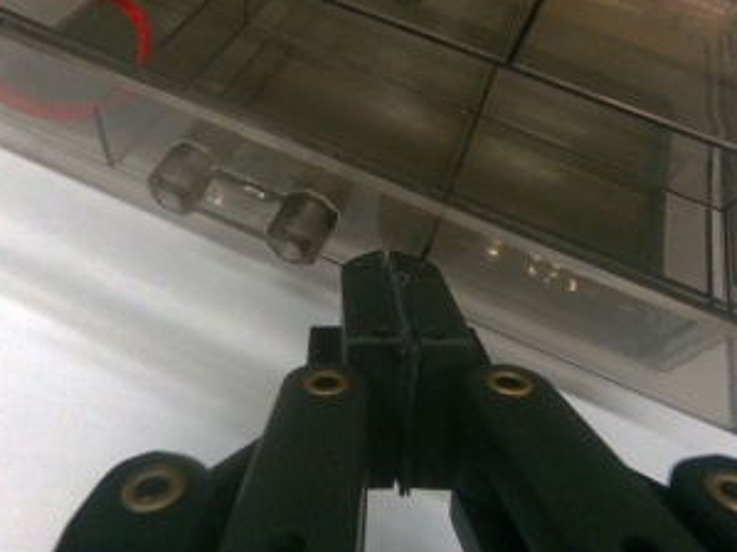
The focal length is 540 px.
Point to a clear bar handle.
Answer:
[242, 203]

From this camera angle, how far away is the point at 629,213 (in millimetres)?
175

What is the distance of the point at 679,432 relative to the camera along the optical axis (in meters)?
0.158

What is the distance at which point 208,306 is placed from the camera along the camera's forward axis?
0.485ft

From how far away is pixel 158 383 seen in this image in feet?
0.439

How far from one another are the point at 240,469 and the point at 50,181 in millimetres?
135

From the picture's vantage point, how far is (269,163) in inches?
3.51

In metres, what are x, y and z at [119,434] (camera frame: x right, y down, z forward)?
(-0.060, 0.038, 0.125)

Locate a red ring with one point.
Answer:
[62,48]

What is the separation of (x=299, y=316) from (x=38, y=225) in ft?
0.266

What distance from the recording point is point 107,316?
14.0 cm

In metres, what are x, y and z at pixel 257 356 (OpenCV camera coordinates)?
(-0.030, 0.022, 0.144)

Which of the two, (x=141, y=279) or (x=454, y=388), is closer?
(x=454, y=388)

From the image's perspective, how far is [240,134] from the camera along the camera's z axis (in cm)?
8.7

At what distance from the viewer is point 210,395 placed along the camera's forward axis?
13.5cm

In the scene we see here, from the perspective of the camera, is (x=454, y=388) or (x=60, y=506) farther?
(x=60, y=506)

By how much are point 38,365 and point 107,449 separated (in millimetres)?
29

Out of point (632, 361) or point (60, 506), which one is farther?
point (60, 506)

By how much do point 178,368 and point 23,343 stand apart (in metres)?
0.040
